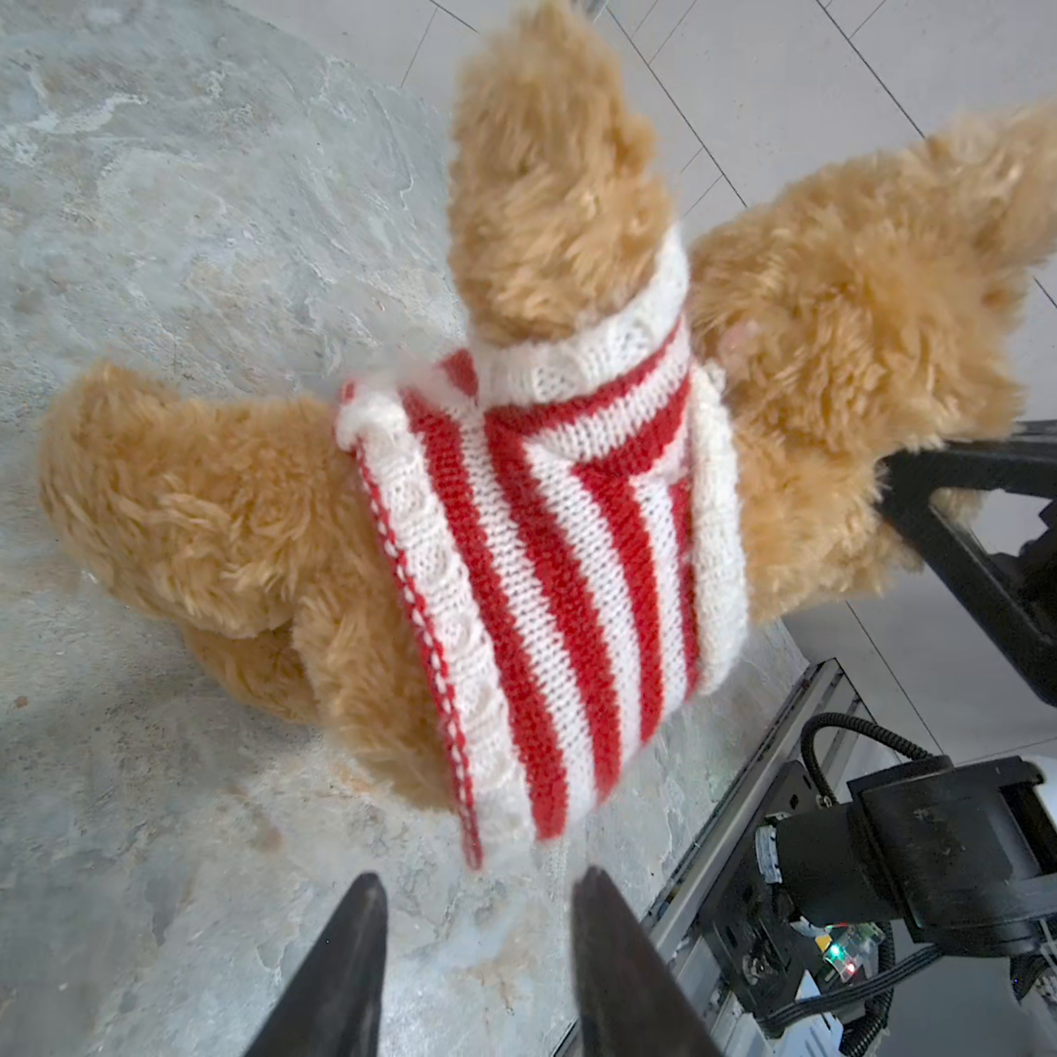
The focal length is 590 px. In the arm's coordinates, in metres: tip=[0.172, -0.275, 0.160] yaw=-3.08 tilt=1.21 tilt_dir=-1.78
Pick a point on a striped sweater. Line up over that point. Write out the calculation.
Striped sweater: at (546, 464)
Where the gripper would land: (194, 987)
Error right in the image ≈ -0.005 m (measured in the arm's xy plane; from this camera angle, the point appears right of the landing spot)
Error up in the image ≈ 0.064 m
Image right, in the arm's axes = (cos(yaw), sin(yaw)) = (cos(-3.08), sin(-3.08)) = (-0.998, -0.062)
Image up, in the arm's axes = (-sin(yaw), cos(yaw)) = (0.062, -0.998)
Move = error right × image right + error up × image up = -0.005 × (-0.998, -0.062) + 0.064 × (0.062, -0.998) = (0.009, -0.064) m
Target = tip + move = (0.172, -0.275) + (0.009, -0.064) = (0.181, -0.339) m
Distance to move = √(0.009² + (-0.064)²) = 0.065 m
Lined up already (within 0.02 m)? 0.065 ≥ 0.02, so no
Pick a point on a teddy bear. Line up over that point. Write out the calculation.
Teddy bear: at (469, 563)
Where the gripper would land: (194, 987)
Error right in the image ≈ -0.011 m (measured in the arm's xy plane; from this camera angle, the point appears right of the landing spot)
Error up in the image ≈ 0.050 m
Image right, in the arm's axes = (cos(yaw), sin(yaw)) = (cos(-3.08), sin(-3.08)) = (-0.998, -0.062)
Image up, in the arm's axes = (-sin(yaw), cos(yaw)) = (0.062, -0.998)
Move = error right × image right + error up × image up = -0.011 × (-0.998, -0.062) + 0.050 × (0.062, -0.998) = (0.014, -0.049) m
Target = tip + move = (0.172, -0.275) + (0.014, -0.049) = (0.186, -0.324) m
Distance to move = √(0.014² + (-0.049)²) = 0.051 m
Lined up already (within 0.02 m)? 0.051 ≥ 0.02, so no
